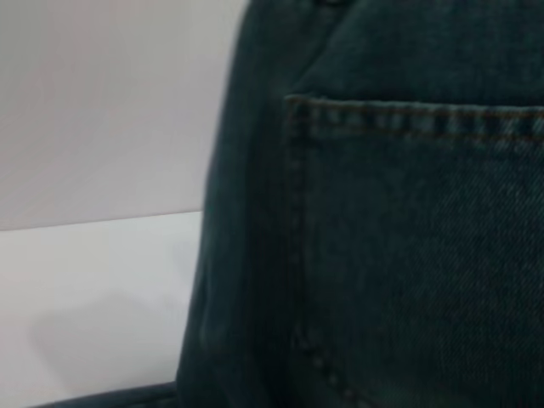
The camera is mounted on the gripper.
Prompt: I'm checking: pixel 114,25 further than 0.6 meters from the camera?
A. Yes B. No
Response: B.

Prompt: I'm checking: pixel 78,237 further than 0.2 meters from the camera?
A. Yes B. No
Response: A.

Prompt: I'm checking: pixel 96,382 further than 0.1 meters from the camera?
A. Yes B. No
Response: A.

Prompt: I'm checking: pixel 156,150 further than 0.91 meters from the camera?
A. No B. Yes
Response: A.

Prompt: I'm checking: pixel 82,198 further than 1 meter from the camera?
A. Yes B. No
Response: B.

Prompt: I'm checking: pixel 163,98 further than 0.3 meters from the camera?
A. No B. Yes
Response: B.

